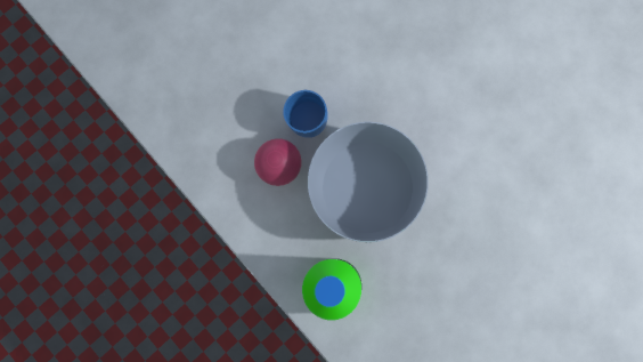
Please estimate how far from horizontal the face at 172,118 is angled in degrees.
0 degrees.
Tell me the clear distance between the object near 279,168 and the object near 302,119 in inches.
0.5 inches.
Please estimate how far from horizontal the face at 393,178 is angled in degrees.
0 degrees.
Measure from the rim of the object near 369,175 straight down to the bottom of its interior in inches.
3.0 inches.
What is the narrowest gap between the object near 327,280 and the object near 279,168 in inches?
4.0 inches.
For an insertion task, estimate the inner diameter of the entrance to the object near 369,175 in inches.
5.2 inches.
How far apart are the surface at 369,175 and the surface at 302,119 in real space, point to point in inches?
4.3 inches.
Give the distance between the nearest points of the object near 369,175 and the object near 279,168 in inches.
0.7 inches.
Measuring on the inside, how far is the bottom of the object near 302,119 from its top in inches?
1.9 inches.
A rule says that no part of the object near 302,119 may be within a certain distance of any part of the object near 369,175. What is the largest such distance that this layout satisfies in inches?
0.8 inches.
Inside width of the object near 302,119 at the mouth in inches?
1.9 inches.
